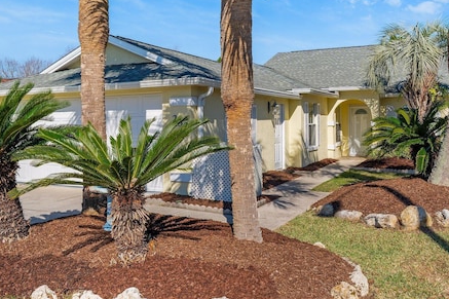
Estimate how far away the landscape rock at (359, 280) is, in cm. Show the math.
Edges: (353, 268), (368, 293)
Physical span ≈ 32.6 cm
Apparent span = sqrt((368 - 353)^2 + (293 - 268)^2) = 29 px
Focal length ≈ 420 px
Distance from the camera = focal length * physical span / apparent span = 420 * 32.6 / 29 = 472.1 cm
